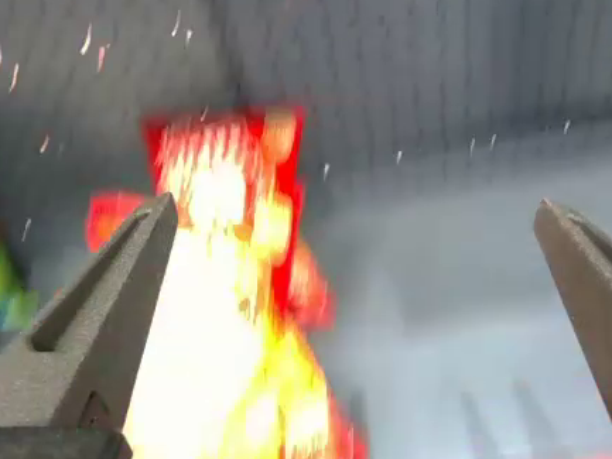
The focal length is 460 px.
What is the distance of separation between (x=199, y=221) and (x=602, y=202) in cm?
33.5

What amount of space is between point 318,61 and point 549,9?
0.591 ft

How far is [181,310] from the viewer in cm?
24.6

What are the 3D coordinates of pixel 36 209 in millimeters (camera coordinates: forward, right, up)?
(419, -235, 17)

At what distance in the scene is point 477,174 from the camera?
41.9 cm

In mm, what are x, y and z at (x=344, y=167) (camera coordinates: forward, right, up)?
(409, 34, 54)

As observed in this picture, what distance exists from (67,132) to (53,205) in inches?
2.89

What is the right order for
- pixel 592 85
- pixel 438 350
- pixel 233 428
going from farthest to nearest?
pixel 592 85, pixel 438 350, pixel 233 428

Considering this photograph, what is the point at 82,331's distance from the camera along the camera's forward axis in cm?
7.4

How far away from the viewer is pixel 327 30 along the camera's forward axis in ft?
1.14

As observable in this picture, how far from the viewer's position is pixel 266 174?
34.2cm

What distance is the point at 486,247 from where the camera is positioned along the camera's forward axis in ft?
1.22

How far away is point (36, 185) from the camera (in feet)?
1.33

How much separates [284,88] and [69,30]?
157 mm

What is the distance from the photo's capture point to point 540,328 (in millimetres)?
302

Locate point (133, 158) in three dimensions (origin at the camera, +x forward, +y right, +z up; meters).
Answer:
(0.394, -0.142, 0.058)

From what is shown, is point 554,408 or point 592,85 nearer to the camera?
point 554,408

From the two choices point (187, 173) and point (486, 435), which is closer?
point (486, 435)

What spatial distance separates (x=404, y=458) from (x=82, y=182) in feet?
1.09

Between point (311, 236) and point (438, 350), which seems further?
point (311, 236)

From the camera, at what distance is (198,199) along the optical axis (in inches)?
12.68

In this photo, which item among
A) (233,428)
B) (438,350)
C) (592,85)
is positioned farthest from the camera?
(592,85)

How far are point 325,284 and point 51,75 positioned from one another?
26.0 cm
